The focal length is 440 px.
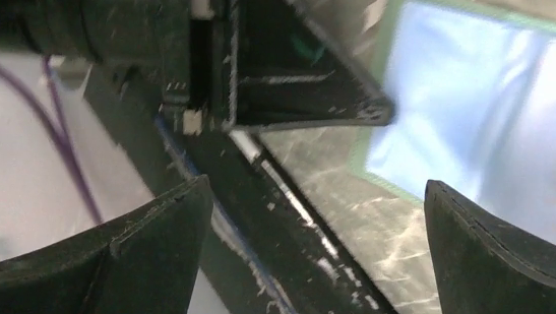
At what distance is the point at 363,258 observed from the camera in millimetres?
259

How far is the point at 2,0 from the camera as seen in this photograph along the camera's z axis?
0.572 feet

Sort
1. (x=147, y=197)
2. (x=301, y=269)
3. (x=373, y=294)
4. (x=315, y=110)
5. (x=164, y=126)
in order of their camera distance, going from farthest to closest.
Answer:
(x=147, y=197)
(x=164, y=126)
(x=301, y=269)
(x=373, y=294)
(x=315, y=110)

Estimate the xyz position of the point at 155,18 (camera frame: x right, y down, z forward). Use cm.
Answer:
(-4.7, -5.4, 17.5)

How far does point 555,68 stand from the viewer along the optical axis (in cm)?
16.9

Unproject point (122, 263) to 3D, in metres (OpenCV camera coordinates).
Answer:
(-0.031, 0.021, 0.094)

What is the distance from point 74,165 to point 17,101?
0.134 metres

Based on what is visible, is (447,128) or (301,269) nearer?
(447,128)

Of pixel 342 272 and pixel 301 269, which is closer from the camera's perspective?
pixel 342 272

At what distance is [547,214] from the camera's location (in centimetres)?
17.6

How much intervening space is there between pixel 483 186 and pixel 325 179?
0.097 meters

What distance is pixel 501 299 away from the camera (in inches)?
3.09

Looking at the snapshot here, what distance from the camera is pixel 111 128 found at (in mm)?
407

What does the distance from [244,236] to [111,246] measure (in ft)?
0.767

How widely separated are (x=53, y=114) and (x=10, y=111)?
111mm

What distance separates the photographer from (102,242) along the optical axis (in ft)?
0.310

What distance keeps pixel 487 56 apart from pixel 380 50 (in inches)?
2.30

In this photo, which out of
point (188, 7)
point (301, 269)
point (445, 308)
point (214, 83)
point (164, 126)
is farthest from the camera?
point (164, 126)

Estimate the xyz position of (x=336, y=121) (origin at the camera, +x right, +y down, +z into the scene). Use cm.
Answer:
(2.9, -1.7, 21.1)

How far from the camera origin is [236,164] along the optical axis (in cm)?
31.5

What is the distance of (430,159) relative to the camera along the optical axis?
0.694 feet

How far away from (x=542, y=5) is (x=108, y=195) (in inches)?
15.37

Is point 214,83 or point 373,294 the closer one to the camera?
point 214,83
